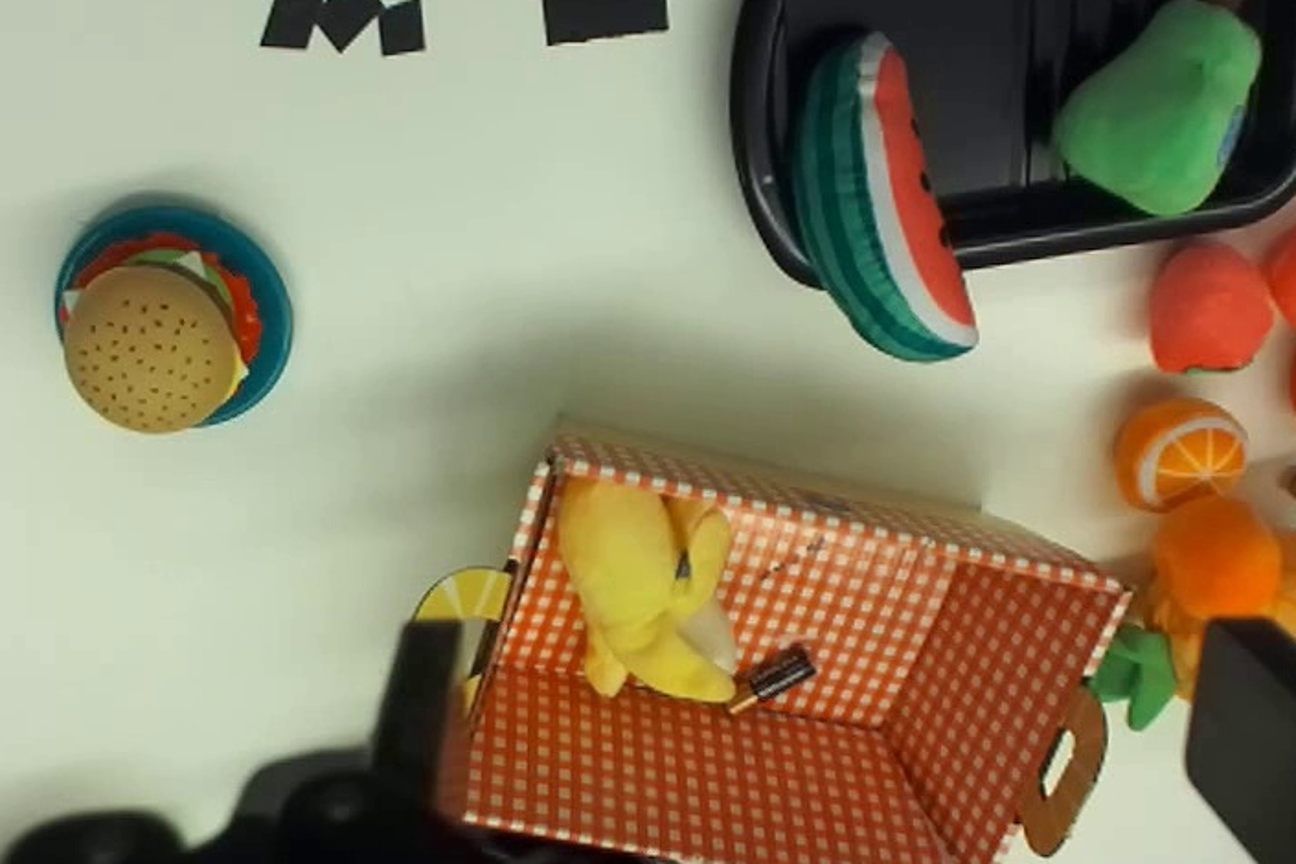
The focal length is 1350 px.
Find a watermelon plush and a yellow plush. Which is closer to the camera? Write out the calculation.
Watermelon plush: pixel (877, 250), depth ≈ 51.6 cm
Yellow plush: pixel (640, 539), depth ≈ 58.7 cm
Depths: 51.6 < 58.7
Answer: watermelon plush
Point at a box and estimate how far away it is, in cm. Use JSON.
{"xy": [853, 787], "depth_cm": 67.8}
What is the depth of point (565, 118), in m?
0.562
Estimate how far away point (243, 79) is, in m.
0.544
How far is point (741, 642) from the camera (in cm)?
67.8
